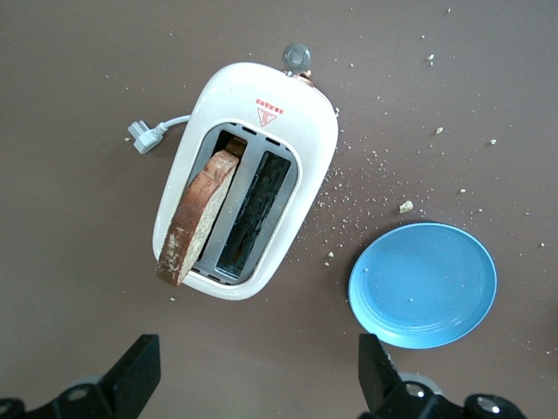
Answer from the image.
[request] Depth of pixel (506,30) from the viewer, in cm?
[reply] 38 cm
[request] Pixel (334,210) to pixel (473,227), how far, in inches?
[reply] 7 in
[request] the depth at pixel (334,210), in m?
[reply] 0.47 m
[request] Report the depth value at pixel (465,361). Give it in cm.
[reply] 52 cm
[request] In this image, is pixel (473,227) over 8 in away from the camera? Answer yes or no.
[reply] Yes
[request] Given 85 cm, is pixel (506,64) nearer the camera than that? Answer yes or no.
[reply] Yes
